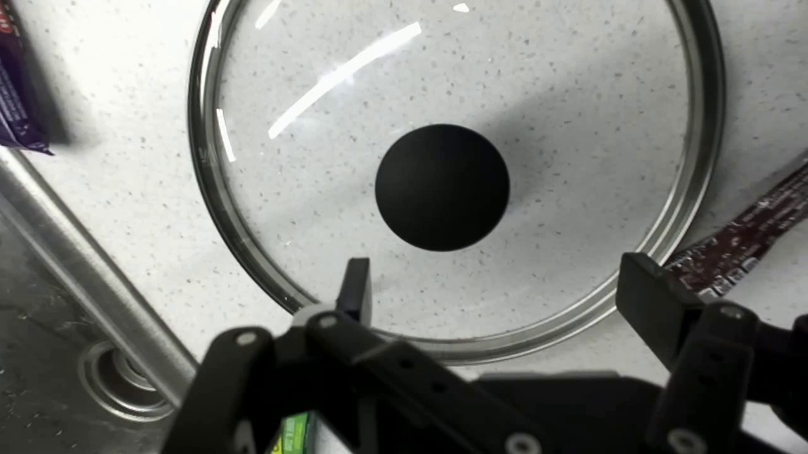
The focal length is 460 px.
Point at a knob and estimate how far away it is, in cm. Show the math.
Location: (442, 186)
Endpoints: (375, 188), (509, 188)
Size in pixels = 509 - 375 = 134 px
Real size ≈ 5.7 cm
Distance = focal length · real size / size in pixels = 460 · 5.7 / 134 = 19.6 cm
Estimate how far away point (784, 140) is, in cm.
24.3
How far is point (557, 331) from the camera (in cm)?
29.8
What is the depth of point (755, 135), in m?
0.243
